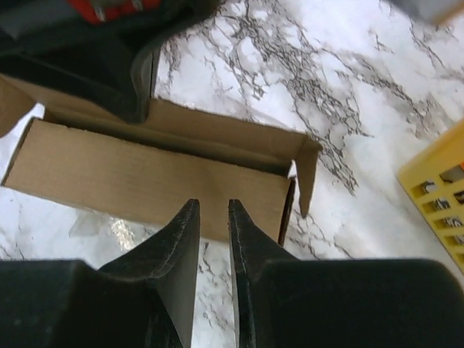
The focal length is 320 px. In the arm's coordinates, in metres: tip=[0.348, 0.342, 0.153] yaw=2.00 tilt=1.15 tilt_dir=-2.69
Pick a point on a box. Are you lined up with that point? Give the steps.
Box: pixel (77, 157)
Going straight down, the gripper lands at: (219, 218)
Offset right in the picture ≈ -0.090 m
Offset up in the picture ≈ 0.039 m
Picture right, in the arm's axes = (cos(yaw), sin(yaw)) = (cos(2.00), sin(2.00)) = (-0.416, 0.909)
Picture up, in the arm's axes = (-sin(yaw), cos(yaw)) = (-0.909, -0.416)
Move = offset right * picture right + offset up * picture up = -0.090 * (-0.416, 0.909) + 0.039 * (-0.909, -0.416) = (0.002, -0.098) m
New position = tip + move = (0.348, 0.342) + (0.002, -0.098) = (0.350, 0.244) m
Length of the move = sqrt(0.002^2 + (-0.098)^2) = 0.098 m
Lined up (within 0.02 m)? 0.098 >= 0.02, so no
